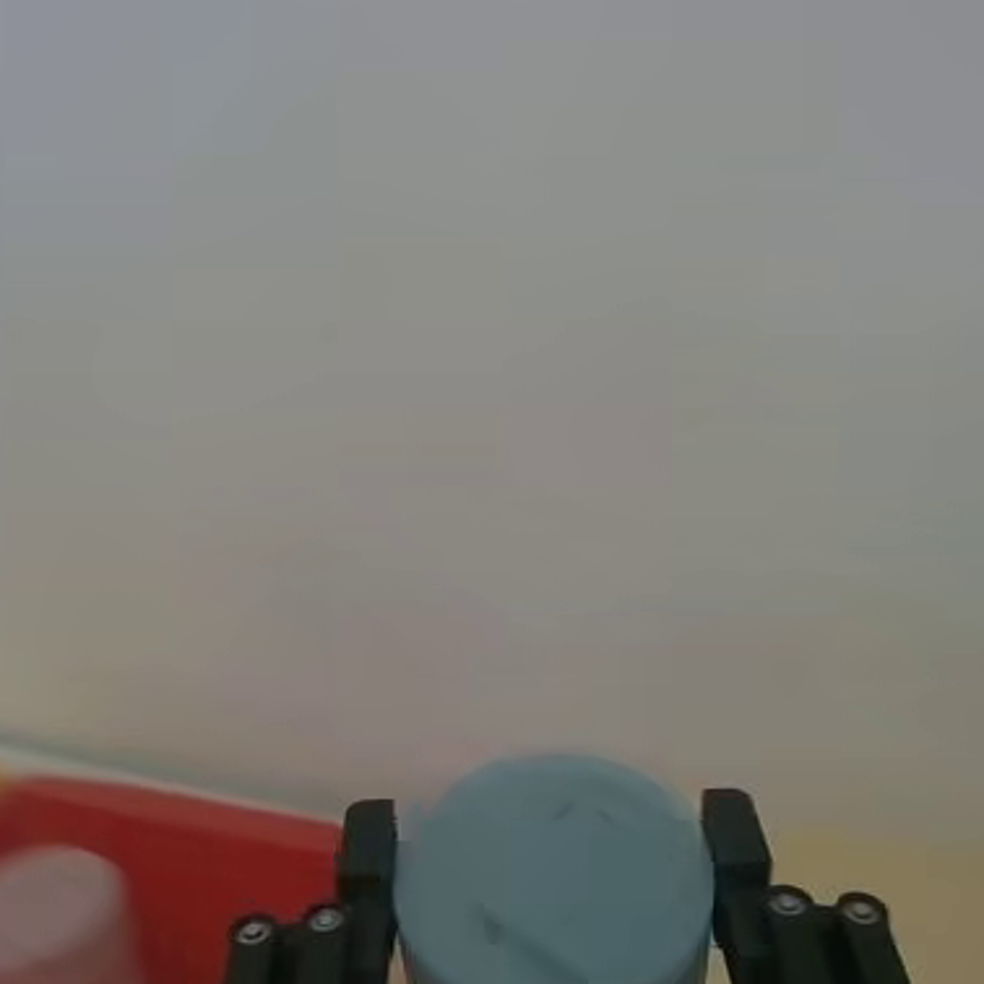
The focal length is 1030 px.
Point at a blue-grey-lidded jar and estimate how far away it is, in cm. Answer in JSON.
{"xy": [553, 883], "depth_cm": 15.1}
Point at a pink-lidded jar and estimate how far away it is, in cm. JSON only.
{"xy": [32, 935], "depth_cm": 28.6}
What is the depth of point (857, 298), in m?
0.289
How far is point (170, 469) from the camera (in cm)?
39.4
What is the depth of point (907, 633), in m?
0.338
